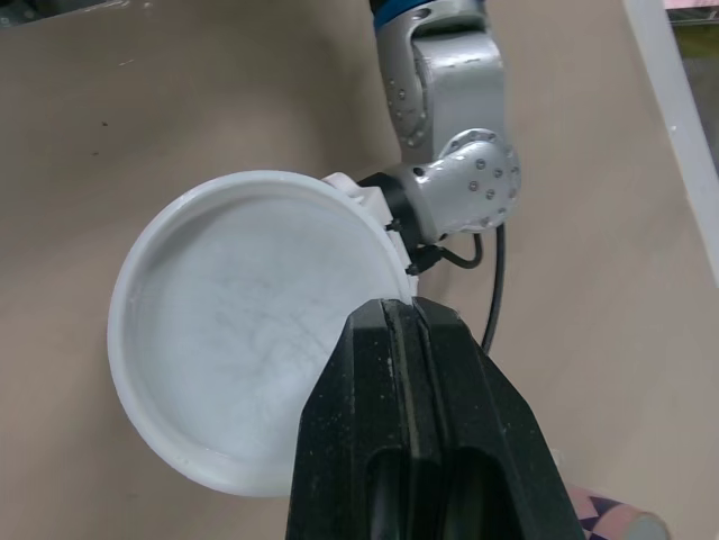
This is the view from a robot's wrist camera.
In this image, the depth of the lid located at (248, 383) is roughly 0.10 metres.
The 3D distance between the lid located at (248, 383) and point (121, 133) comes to 0.17 metres.
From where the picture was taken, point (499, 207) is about 0.24 metres away.
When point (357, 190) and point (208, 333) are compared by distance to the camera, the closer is point (208, 333).
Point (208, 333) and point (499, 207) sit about 0.18 metres from each other.
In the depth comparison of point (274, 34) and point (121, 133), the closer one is point (121, 133).
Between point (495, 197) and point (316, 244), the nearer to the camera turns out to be point (316, 244).
